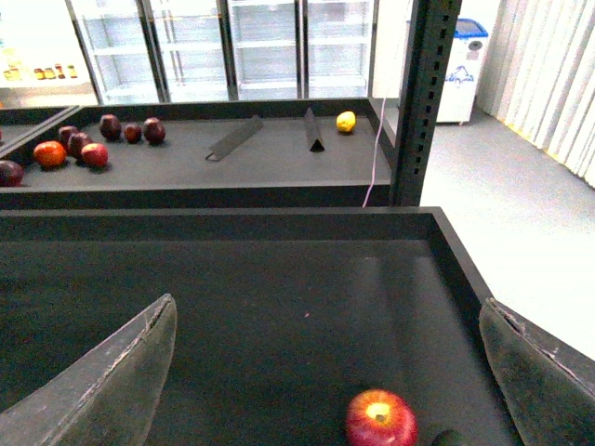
**Question:** how far away is pixel [297, 421] from the camera in this shot
Use centimeters. Leave out the unit.
**Answer:** 47.8

**Question:** From the camera, how far is the dark post at [423, 101]? Use centimeters. Leave out the unit.
**Answer:** 66.9

**Question:** Estimate the camera's range to pixel [328, 336]. Use centimeters. Leave out the unit.
**Answer:** 59.7

**Question:** Check whether the distance from the camera to pixel [430, 83] exceeds 29 centimetres.
**Answer:** Yes

**Question:** How much further away from here is pixel [39, 131] than pixel [270, 343]? Use centimeters. Leave out the unit.
**Answer:** 67.0

**Question:** At what distance from the camera does pixel [570, 389] appear? Use centimeters. Leave out the unit.
**Answer:** 7.1

**Question:** At what distance from the camera does pixel [152, 142] appear? Use centimeters. Leave out the unit.
**Answer:** 129.7

